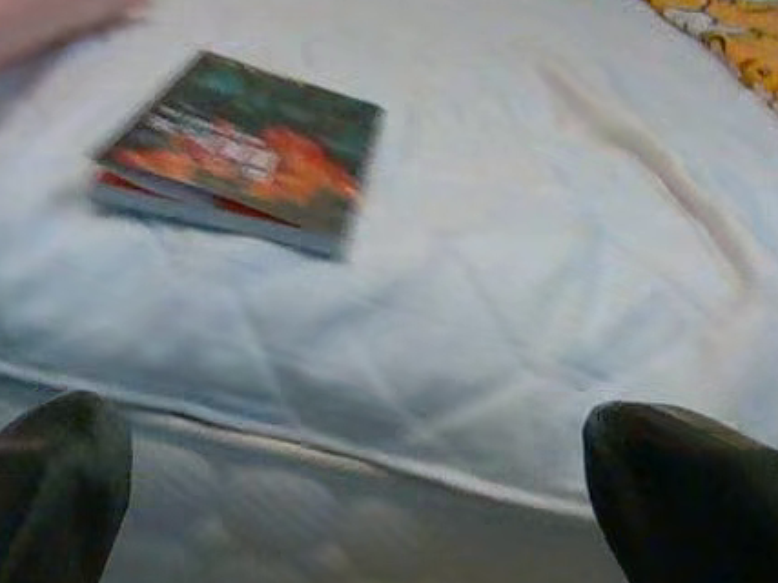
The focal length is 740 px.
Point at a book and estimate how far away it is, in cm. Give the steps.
Pixel: (241, 148)
Endpoints: (129, 123), (363, 179)
Apparent span = sqrt((363 - 129)^2 + (179 - 123)^2) = 241 px
Physical span: about 14.2 cm
Depth = focal length * physical span / apparent span = 740 * 14.2 / 241 = 43.6 cm
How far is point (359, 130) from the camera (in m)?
0.503
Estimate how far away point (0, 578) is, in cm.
6.2
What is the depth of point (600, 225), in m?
0.457
